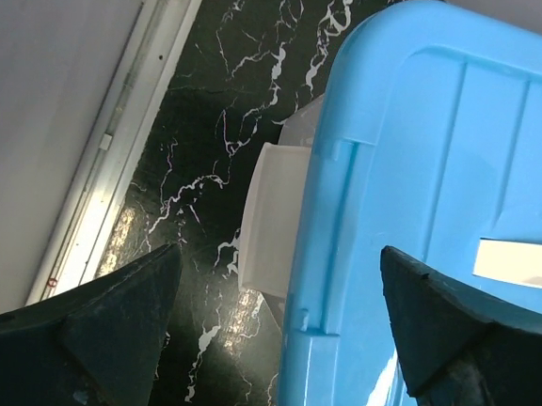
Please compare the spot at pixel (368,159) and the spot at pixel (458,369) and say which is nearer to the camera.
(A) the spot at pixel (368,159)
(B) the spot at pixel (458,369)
B
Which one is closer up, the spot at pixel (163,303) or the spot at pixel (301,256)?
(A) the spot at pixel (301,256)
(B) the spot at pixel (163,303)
B
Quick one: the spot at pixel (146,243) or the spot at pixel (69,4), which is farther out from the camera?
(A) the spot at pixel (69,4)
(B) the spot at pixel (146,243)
B
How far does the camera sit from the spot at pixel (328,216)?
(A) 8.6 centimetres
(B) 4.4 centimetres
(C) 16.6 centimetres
C
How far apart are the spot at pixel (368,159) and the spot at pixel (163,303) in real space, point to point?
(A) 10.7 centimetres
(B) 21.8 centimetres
A
